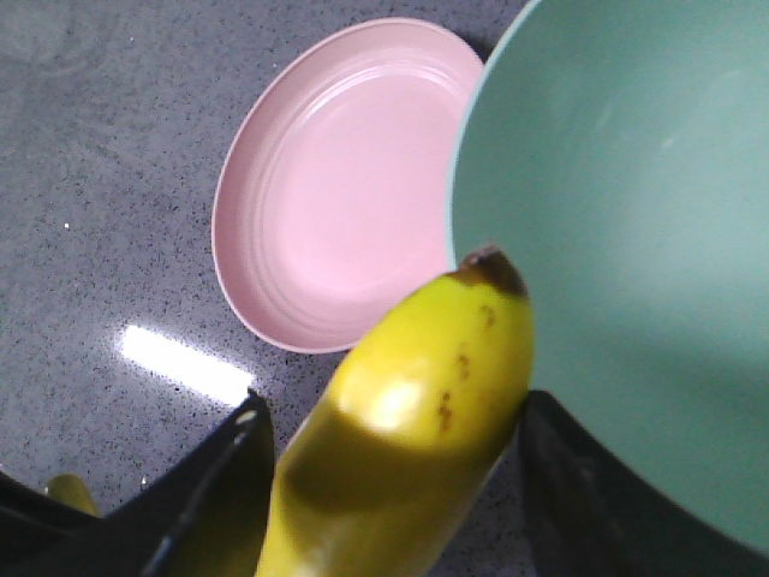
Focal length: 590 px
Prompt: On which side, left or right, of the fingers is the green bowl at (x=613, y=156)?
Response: Right

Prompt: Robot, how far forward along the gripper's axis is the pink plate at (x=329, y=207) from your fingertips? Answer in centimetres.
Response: 24.8 cm

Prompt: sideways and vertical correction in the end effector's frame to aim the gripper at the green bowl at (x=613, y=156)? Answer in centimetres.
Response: Right by 9.1 cm and up by 3.2 cm

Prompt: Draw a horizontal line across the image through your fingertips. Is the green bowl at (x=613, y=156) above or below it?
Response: Above

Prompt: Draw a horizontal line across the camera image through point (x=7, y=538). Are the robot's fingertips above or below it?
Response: Above

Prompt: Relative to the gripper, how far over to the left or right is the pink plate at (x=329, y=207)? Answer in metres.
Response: Left by 0.033 m

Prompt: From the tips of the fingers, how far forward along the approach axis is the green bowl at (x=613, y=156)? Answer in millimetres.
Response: 138 mm

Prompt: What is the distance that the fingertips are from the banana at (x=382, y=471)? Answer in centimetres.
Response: 1.5 cm

